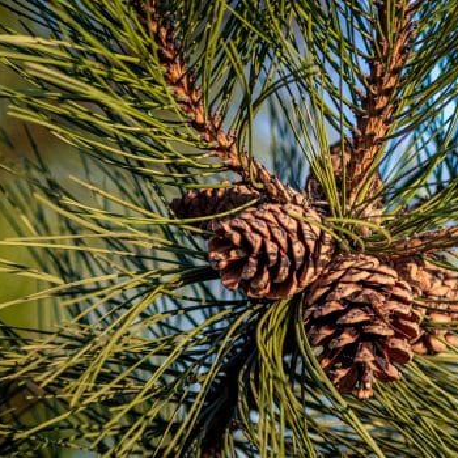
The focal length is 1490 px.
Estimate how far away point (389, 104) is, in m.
0.64
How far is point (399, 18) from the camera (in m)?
0.63
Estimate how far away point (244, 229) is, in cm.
62.0
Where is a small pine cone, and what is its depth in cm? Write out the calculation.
Location: (360, 323)
Endpoints: (355, 255), (367, 397)
Size in the image = sqrt((367 - 355)^2 + (397 - 255)^2) = 143 px
Actual size ≈ 6.0 cm
Distance from the camera = focal length * actual size / size in the image = 1490 * 6.0 / 143 = 62.5 cm
